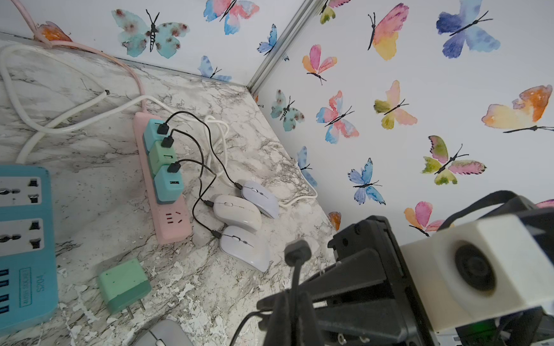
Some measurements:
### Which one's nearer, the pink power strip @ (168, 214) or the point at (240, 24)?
pink power strip @ (168, 214)

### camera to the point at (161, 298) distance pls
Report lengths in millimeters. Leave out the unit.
301

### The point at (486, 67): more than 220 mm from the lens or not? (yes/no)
yes

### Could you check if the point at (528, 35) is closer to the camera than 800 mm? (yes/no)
yes

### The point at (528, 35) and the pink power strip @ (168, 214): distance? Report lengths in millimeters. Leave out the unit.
777

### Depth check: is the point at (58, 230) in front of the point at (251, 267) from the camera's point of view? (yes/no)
yes

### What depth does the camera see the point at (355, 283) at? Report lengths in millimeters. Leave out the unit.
127

